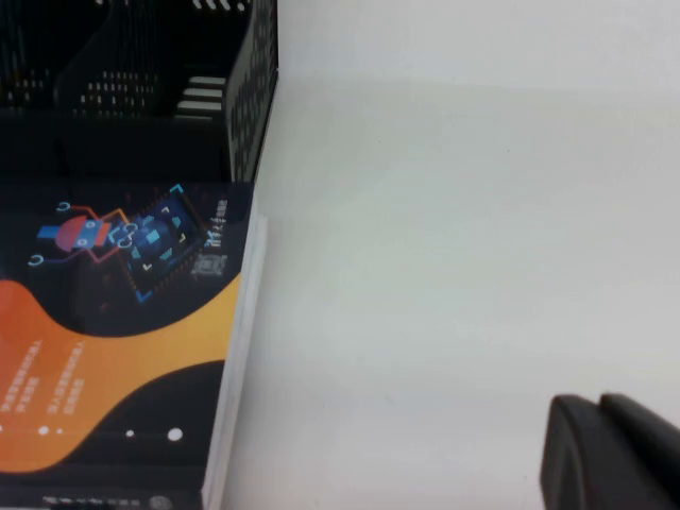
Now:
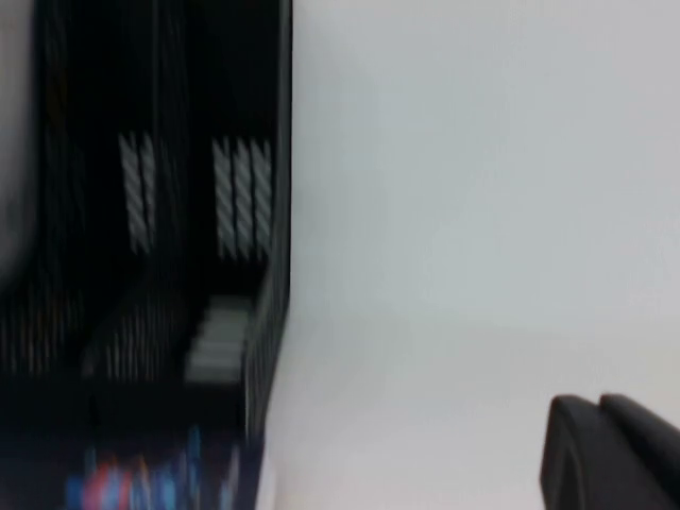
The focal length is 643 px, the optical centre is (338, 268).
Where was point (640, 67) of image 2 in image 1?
out of view
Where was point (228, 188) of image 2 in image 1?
out of view
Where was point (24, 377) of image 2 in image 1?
out of view
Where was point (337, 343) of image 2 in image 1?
[330, 105]
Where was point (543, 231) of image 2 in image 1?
out of view
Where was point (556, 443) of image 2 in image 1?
on the gripper
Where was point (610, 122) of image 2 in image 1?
out of view
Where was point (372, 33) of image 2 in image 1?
out of view
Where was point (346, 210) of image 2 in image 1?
out of view
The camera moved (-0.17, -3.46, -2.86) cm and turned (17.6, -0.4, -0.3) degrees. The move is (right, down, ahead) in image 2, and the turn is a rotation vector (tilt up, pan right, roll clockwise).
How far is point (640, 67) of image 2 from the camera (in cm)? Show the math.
Same point in image 1: out of view, so can't triangulate
Depth ≈ 55.0 cm
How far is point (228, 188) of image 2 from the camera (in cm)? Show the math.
Same point in image 1: out of view, so can't triangulate
Depth ≈ 58.1 cm
